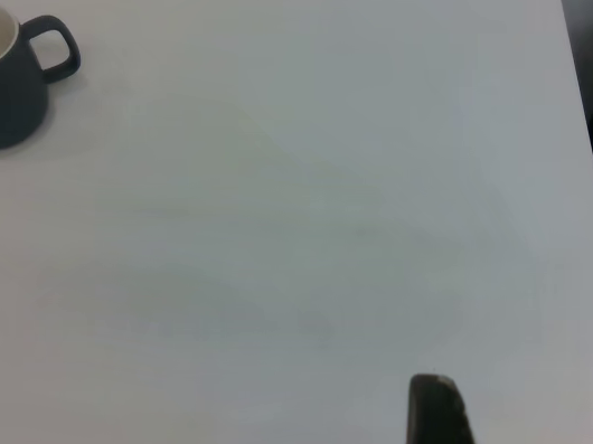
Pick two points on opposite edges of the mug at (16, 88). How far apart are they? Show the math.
Real size ~ 9.7 cm
Edges: (16, 19), (16, 143)
Apparent size = 143 - 19 = 124 px
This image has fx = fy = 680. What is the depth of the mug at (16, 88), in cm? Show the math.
Distance from the camera = focal length * real size / apparent size = 680 * 9.7 / 124 = 53.2 cm
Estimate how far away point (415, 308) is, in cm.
50.5
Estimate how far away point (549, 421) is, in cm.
47.2
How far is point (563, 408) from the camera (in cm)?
47.7
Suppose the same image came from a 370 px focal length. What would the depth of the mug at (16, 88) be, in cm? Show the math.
Distance from the camera = focal length * real size / apparent size = 370 * 9.7 / 124 = 28.9 cm
